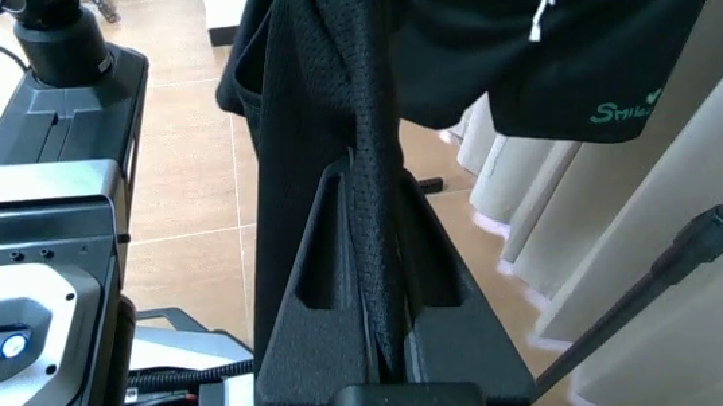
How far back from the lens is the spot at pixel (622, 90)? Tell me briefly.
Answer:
Somewhere near 61.1 centimetres.
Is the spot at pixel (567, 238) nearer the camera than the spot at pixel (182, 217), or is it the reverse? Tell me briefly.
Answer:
The spot at pixel (567, 238) is nearer.
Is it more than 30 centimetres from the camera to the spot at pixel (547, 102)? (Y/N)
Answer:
Y
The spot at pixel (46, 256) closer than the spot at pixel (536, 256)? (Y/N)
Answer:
Y
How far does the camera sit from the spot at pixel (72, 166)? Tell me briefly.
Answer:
The camera is 42.1 centimetres from the spot at pixel (72, 166).
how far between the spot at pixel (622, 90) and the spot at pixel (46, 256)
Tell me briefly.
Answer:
Around 72.2 centimetres.
